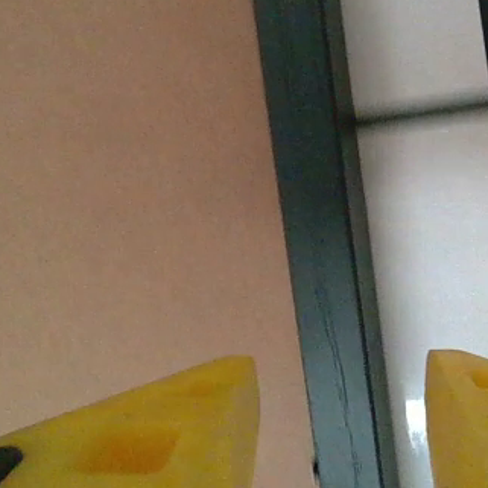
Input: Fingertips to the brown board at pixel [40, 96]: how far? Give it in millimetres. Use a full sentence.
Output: The brown board at pixel [40, 96] is located 113 mm from the end effector's fingertips.
